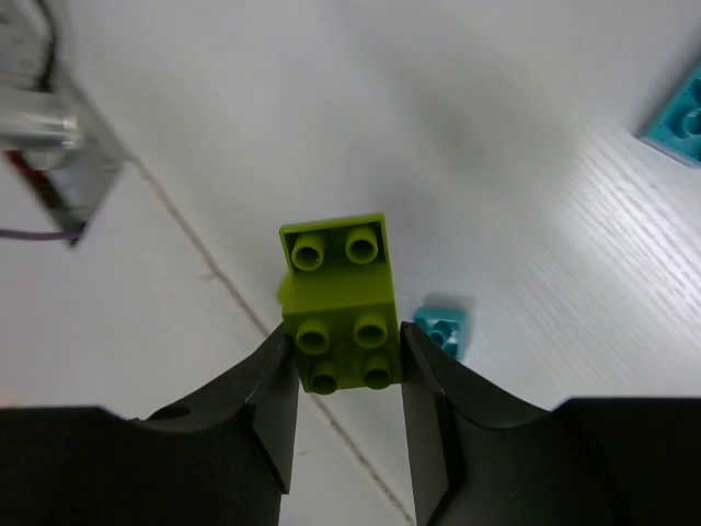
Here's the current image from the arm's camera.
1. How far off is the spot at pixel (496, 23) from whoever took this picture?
I'd say 24.1 cm.
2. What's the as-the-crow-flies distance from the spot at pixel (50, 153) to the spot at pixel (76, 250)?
Close to 9.3 cm.
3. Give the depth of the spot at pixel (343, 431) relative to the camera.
That's 34.3 cm.
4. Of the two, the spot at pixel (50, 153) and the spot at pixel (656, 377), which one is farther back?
The spot at pixel (50, 153) is the more distant one.
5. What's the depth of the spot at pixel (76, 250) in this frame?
I'd say 42.2 cm.
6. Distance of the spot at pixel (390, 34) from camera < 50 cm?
Yes
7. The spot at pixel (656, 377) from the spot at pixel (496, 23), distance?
approx 22.2 cm
